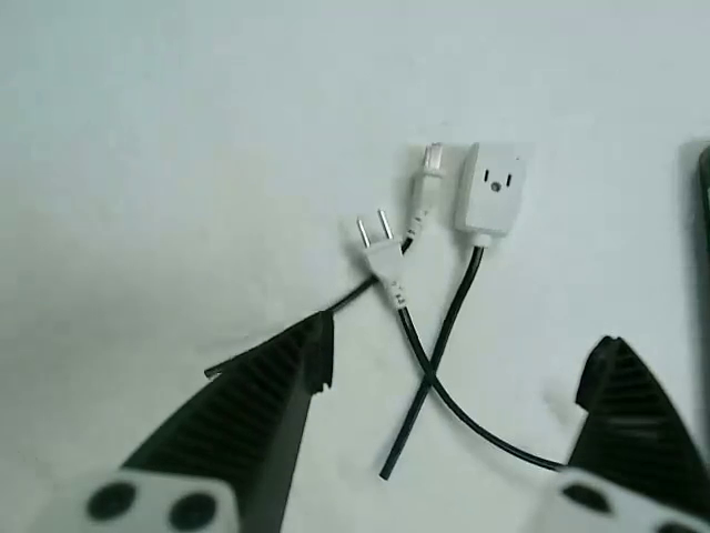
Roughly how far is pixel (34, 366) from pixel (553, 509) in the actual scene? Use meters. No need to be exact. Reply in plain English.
They're about 0.27 m apart.

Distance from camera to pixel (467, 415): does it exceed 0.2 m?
Yes.

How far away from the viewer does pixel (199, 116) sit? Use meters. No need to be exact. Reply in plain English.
I'd estimate 0.27 m.

